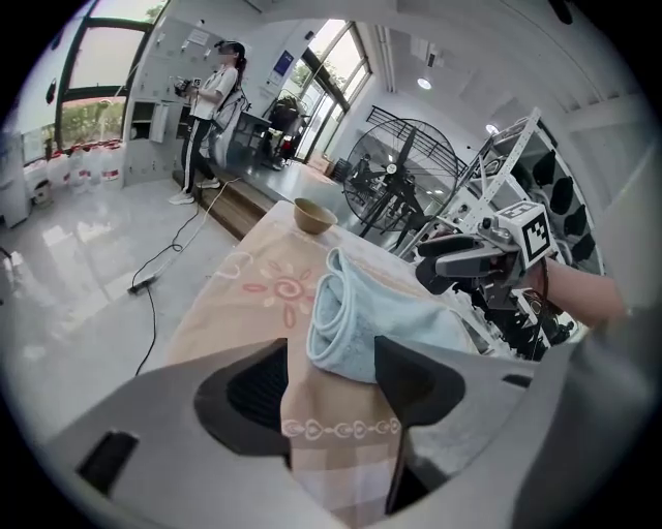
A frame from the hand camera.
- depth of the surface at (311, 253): 12.3 inches
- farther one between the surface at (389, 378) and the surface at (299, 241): The surface at (299, 241)
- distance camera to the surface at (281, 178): 97.3 inches
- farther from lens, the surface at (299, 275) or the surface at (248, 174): The surface at (248, 174)
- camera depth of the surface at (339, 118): 170.4 inches
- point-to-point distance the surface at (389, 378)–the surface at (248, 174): 103.8 inches
